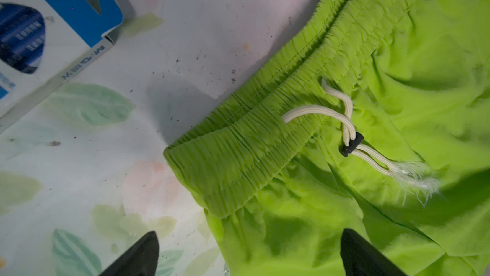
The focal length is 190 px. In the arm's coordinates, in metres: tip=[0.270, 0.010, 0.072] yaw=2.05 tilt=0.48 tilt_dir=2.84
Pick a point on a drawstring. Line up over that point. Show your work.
Drawstring: pixel (408, 172)
Spot straight below the gripper: (220, 185)
Error right in the image ≈ 0.198 m
Error up in the image ≈ -0.005 m, after correcting for the viewing angle (in raw pixels, the point is above the landing spot)
Image right, in the arm's axes = (cos(yaw), sin(yaw)) = (cos(2.05), sin(2.05)) = (-0.461, 0.887)
Image up, in the arm's axes = (-sin(yaw), cos(yaw)) = (-0.887, -0.461)
Move = error right × image right + error up × image up = 0.198 × (-0.461, 0.887) + (-0.005) × (-0.887, -0.461) = (-0.087, 0.178) m
New position = tip + move = (0.270, 0.010) + (-0.087, 0.178) = (0.183, 0.188) m
Length of the move = √((-0.087)² + 0.178²) = 0.198 m
Already lined up (within 0.02 m)? 0.198 ≥ 0.02, so no
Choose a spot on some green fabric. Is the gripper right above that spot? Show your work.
Green fabric: pixel (409, 37)
Spot straight below the gripper: (220, 185)
Error right in the image ≈ 0.176 m
Error up in the image ≈ 0.120 m
Image right, in the arm's axes = (cos(yaw), sin(yaw)) = (cos(2.05), sin(2.05)) = (-0.461, 0.887)
Image up, in the arm's axes = (-sin(yaw), cos(yaw)) = (-0.887, -0.461)
Move = error right × image right + error up × image up = 0.176 × (-0.461, 0.887) + 0.120 × (-0.887, -0.461) = (-0.188, 0.101) m
New position = tip + move = (0.270, 0.010) + (-0.188, 0.101) = (0.082, 0.111) m
Length of the move = √((-0.188)² + 0.101²) = 0.213 m
Lined up (within 0.02 m)? 0.213 ≥ 0.02, so no
